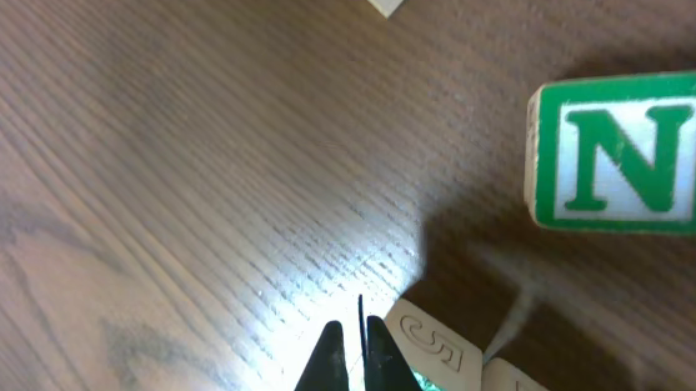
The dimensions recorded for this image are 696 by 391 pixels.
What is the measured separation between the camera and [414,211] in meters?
0.121

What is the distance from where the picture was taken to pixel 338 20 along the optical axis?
12.1 cm

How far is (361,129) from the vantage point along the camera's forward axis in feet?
0.404

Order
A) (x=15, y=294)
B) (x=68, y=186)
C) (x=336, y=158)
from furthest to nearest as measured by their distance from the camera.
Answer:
(x=15, y=294)
(x=68, y=186)
(x=336, y=158)

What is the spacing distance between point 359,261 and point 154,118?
0.093m

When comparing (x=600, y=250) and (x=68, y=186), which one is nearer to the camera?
(x=600, y=250)

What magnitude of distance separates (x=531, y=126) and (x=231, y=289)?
11.3cm

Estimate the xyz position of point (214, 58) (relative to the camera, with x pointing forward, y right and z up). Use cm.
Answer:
(13.8, -4.5, 4.7)

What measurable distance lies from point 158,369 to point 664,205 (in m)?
0.181

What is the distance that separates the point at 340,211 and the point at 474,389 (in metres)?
0.062

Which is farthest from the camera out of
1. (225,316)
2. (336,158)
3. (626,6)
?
(225,316)

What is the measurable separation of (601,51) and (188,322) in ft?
0.533

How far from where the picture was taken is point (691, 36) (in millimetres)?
94

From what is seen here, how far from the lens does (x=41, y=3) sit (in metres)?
0.162

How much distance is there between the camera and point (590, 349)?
0.359ft

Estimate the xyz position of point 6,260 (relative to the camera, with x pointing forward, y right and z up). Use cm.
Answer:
(19.3, -16.6, -3.2)

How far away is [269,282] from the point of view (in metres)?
0.142

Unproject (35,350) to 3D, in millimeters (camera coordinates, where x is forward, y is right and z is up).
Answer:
(195, -154, -77)

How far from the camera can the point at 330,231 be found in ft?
0.431

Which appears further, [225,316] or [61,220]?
[61,220]

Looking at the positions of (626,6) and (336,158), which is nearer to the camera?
(626,6)

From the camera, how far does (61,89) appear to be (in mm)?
165

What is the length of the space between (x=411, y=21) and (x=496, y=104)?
33 mm
